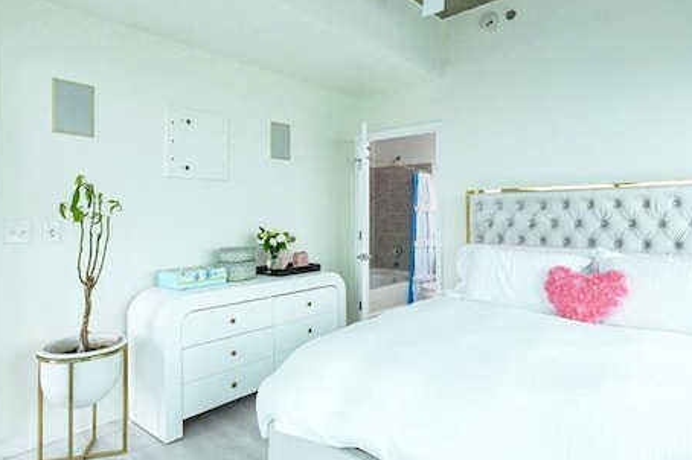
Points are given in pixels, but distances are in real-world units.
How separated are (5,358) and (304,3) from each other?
243cm

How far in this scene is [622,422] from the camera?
43.0 inches

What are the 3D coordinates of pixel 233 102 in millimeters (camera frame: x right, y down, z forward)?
(-843, -957, 3087)

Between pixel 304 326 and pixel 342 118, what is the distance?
2024 millimetres

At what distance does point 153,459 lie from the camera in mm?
2117

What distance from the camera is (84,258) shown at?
7.76 ft

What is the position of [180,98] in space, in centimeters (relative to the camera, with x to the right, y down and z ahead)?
(-112, -89, 276)

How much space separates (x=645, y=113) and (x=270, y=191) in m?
2.57

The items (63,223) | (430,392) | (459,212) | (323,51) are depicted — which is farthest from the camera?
(459,212)

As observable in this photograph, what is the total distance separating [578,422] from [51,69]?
282 centimetres

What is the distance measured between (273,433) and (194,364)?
0.88 m

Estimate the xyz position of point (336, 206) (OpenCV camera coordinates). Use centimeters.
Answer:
(-10, -23, 397)

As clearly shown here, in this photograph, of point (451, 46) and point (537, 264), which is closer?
point (537, 264)

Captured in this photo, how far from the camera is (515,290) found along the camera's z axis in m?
2.38

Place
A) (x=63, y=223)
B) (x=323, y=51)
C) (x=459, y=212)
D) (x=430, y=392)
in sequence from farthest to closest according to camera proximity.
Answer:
1. (x=459, y=212)
2. (x=323, y=51)
3. (x=63, y=223)
4. (x=430, y=392)

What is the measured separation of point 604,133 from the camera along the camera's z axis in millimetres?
2689

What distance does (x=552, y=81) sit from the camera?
2.87 metres

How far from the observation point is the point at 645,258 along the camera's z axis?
2143mm

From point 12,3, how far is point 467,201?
10.00ft

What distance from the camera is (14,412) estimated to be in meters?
2.13

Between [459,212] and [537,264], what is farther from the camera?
[459,212]

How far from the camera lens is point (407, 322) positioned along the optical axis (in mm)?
1961

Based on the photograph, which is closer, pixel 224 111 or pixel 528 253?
pixel 528 253
